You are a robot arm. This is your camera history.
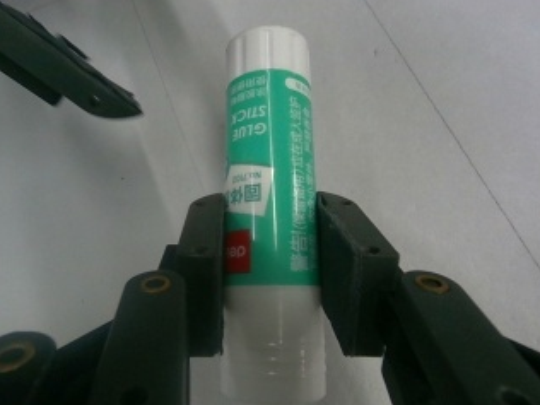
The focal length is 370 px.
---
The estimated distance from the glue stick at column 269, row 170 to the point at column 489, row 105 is 4.1 inches.
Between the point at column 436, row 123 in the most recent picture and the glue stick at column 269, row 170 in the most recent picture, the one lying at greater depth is the point at column 436, row 123 in the most recent picture.
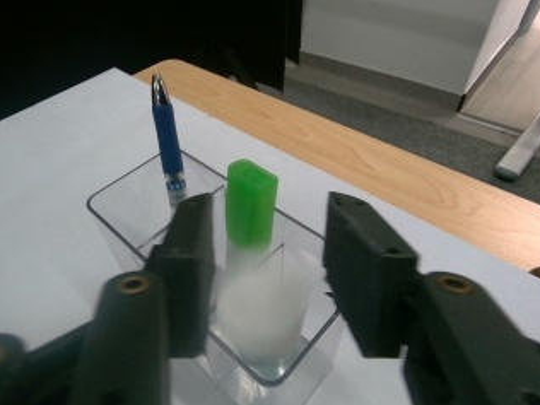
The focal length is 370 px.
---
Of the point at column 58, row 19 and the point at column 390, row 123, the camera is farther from the point at column 390, row 123.
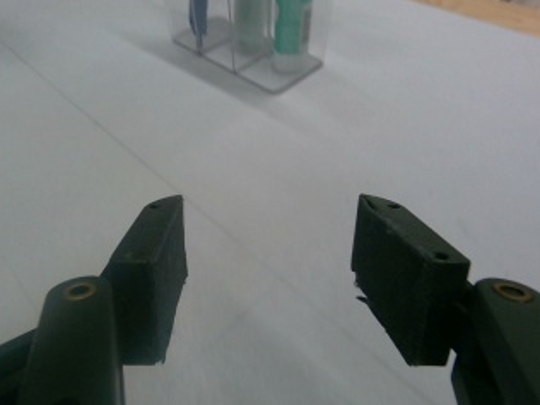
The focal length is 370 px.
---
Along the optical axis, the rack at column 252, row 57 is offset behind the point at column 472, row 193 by 2.1 inches.
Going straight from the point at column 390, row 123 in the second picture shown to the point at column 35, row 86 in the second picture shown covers 49.2 inches.
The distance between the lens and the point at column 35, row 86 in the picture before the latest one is 42.5 inches.
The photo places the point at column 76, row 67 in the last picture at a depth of 11.6 inches.
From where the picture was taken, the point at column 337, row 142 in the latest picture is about 9.3 inches away.
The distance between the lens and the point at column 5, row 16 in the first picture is 3.1 inches.
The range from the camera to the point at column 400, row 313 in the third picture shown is 3.3 inches.
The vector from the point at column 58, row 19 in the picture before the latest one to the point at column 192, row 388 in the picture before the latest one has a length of 47.8 inches.
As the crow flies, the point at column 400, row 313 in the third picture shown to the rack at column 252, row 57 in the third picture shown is 8.9 inches.
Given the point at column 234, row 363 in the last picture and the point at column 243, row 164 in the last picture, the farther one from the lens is the point at column 243, row 164 in the last picture.
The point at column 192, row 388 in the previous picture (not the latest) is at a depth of 8.4 inches.
